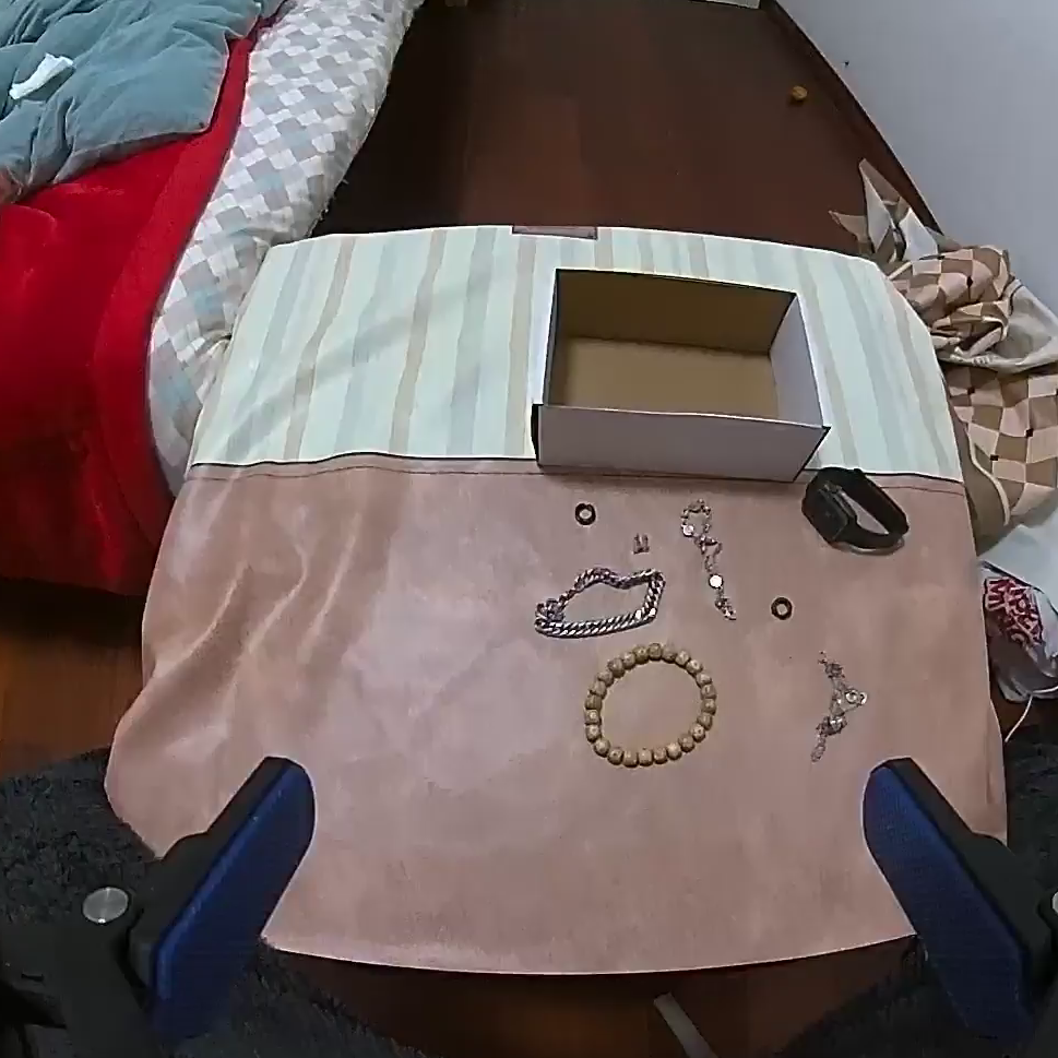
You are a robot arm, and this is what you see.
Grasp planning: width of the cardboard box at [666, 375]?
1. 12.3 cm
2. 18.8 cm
2
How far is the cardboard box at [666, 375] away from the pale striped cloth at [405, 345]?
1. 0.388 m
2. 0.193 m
2
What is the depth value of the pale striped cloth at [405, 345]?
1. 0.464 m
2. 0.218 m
1
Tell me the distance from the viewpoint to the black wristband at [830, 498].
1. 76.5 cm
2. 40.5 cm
2
